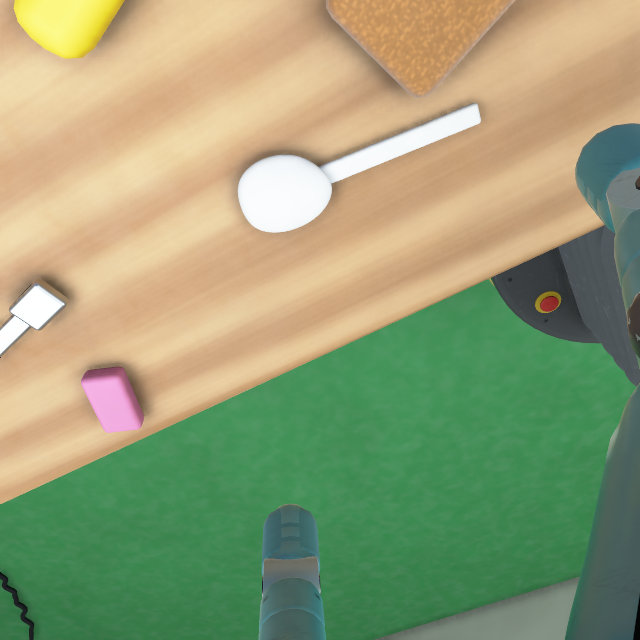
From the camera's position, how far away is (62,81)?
0.833ft

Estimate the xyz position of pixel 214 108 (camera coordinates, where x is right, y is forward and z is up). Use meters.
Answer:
(-0.052, 0.264, 0.105)

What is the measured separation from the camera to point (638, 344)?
71 millimetres

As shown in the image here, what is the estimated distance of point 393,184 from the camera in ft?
0.954

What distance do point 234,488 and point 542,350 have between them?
38.49 inches

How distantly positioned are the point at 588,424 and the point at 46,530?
5.583ft

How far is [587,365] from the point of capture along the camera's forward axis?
55.72 inches

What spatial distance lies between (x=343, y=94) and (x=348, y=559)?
6.179 feet

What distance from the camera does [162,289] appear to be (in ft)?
1.055

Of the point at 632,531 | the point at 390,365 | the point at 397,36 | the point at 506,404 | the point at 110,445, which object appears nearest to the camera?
the point at 632,531

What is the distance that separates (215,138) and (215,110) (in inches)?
0.54

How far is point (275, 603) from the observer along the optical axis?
0.471ft

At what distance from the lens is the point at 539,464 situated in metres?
1.637

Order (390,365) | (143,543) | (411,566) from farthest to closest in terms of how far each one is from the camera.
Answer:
(411,566), (143,543), (390,365)

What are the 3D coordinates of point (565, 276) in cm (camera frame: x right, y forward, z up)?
(43.3, 94.1, 7.7)

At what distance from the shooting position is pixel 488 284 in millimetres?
1255

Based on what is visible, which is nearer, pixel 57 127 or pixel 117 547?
pixel 57 127

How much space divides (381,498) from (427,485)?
0.497ft

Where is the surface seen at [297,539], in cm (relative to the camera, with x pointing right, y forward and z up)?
(-0.7, 16.6, -6.8)

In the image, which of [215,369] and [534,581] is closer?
[215,369]

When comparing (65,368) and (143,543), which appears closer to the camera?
(65,368)

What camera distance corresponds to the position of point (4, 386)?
1.176 feet
